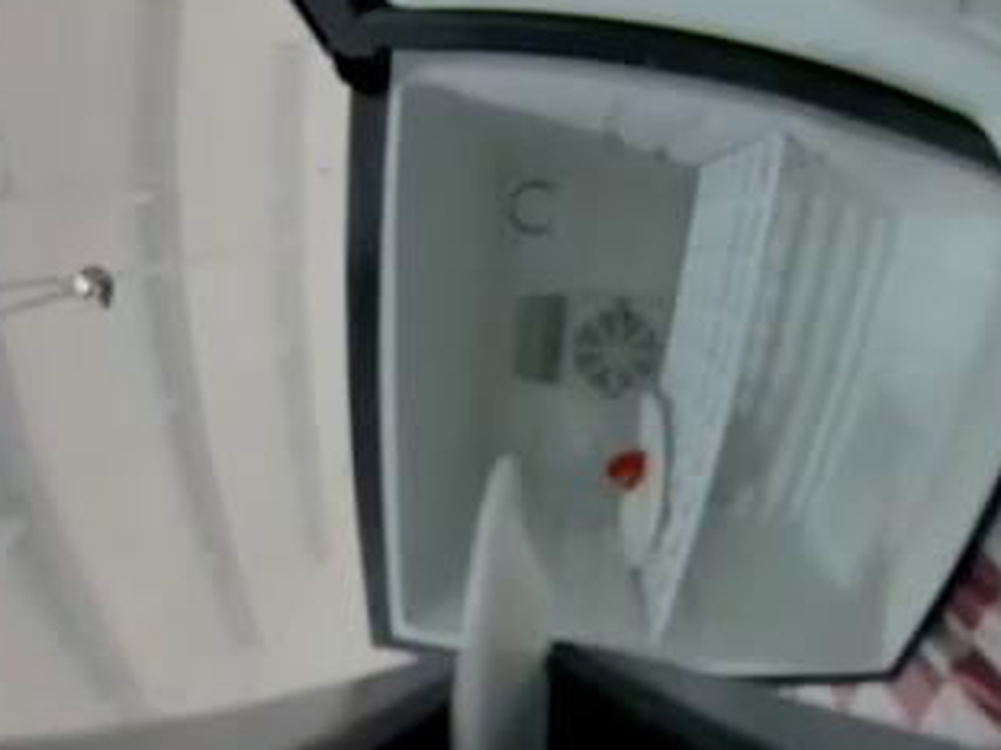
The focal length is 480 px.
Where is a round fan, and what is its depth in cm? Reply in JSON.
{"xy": [619, 349], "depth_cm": 43.6}
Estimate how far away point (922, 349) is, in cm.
33.0
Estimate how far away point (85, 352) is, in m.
2.106
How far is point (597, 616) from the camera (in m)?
0.359
